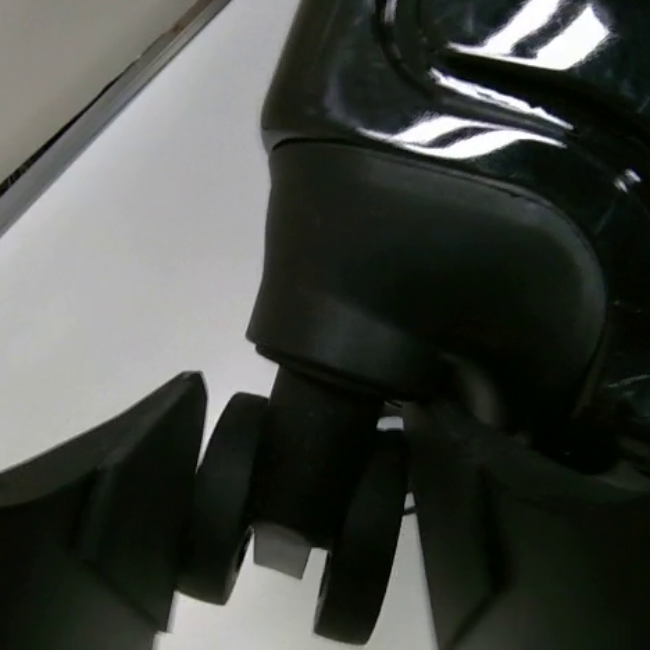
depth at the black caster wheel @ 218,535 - 4.9 inches
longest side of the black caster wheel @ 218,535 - 2.0 inches
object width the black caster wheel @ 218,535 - 0.5 inches
